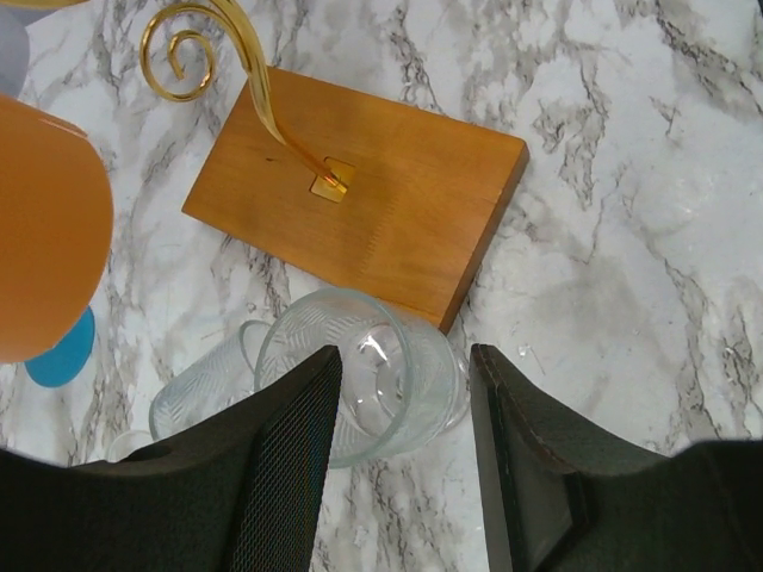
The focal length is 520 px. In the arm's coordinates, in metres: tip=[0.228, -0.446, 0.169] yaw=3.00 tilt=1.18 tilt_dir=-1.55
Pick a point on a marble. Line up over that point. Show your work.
Marble: at (668, 297)
Where the gripper would land: (509, 395)
Error right in the image ≈ 0.086 m
Error up in the image ≈ 0.048 m
Image right, in the arm's axes = (cos(yaw), sin(yaw)) = (cos(3.00), sin(3.00)) = (-0.990, 0.141)
Image up, in the arm's axes = (-sin(yaw), cos(yaw)) = (-0.141, -0.990)
Move = error right × image right + error up × image up = 0.086 × (-0.990, 0.141) + 0.048 × (-0.141, -0.990) = (-0.092, -0.035) m
New position = tip + move = (0.228, -0.446) + (-0.092, -0.035) = (0.136, -0.481) m
Length of the move = √((-0.092)² + (-0.035)²) = 0.098 m
Lined up to begin with (within 0.02 m)? 0.098 ≥ 0.02, so no
